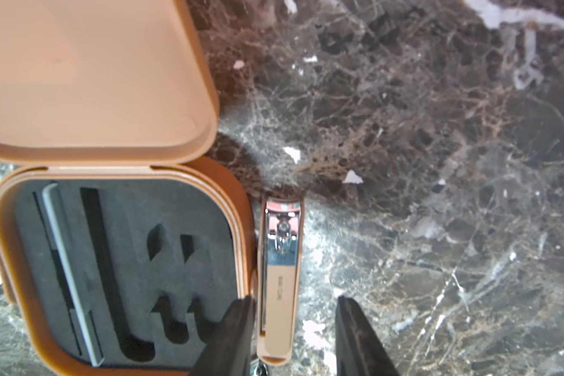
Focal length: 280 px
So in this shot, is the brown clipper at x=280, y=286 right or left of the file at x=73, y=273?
Right.
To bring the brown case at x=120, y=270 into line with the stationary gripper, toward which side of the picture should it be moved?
Right.
